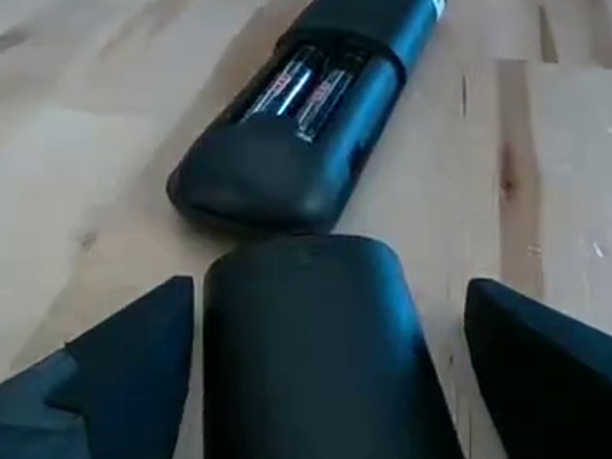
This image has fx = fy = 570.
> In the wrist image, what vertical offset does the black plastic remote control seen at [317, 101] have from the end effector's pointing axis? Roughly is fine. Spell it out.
three centimetres up
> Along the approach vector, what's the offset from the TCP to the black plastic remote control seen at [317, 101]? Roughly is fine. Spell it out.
five centimetres
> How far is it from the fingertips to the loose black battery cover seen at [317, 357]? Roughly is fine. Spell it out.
two centimetres
